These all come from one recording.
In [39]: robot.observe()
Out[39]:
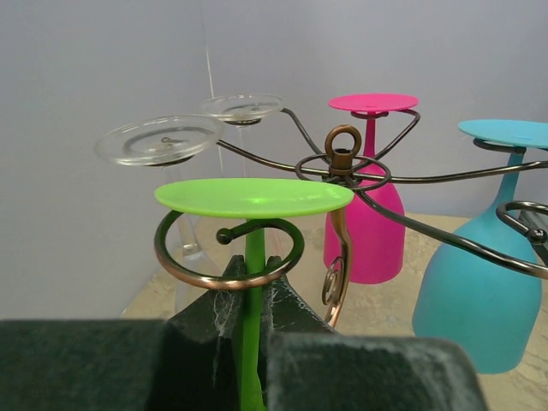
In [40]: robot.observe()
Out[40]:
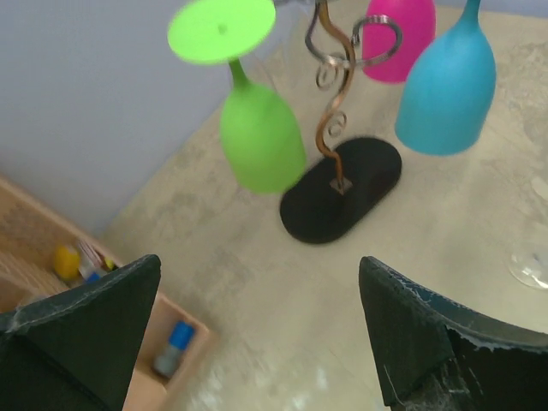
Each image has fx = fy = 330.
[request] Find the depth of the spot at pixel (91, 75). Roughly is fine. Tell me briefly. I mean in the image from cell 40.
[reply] It's roughly 493 mm from the lens.
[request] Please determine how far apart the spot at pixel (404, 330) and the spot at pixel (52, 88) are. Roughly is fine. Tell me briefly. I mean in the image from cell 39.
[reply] Approximately 497 mm.
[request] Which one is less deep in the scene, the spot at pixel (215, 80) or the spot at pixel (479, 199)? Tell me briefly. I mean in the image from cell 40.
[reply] The spot at pixel (479, 199) is closer.
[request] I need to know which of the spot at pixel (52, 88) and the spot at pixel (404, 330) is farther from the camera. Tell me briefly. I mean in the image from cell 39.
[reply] The spot at pixel (52, 88) is deeper.
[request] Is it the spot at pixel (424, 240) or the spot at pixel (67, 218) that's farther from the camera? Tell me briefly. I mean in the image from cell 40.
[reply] The spot at pixel (67, 218) is further away.
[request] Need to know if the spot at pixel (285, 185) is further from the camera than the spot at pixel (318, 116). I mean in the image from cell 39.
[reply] No.
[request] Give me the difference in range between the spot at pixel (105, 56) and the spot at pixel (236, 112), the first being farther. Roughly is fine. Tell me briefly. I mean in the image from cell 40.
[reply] Depth difference is 217 mm.
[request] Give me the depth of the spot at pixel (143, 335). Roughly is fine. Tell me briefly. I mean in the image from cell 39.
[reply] Somewhere near 33 mm.
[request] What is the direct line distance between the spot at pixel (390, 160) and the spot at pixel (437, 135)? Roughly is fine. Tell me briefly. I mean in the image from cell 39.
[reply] I'd say 113 mm.
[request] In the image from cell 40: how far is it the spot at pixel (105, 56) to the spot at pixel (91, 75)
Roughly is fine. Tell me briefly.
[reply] ~38 mm
